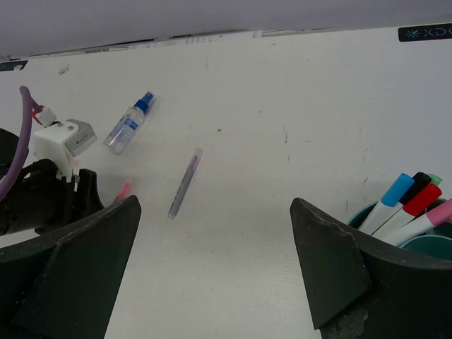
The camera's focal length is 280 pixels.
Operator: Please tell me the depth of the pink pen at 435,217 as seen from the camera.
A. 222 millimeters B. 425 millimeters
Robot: A
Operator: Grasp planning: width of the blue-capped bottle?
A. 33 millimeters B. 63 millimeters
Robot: A
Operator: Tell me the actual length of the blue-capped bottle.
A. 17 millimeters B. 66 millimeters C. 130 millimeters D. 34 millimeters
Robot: C
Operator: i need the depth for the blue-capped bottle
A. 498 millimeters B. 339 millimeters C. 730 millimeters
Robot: A
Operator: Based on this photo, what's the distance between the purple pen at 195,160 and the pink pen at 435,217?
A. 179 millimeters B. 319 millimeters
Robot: B
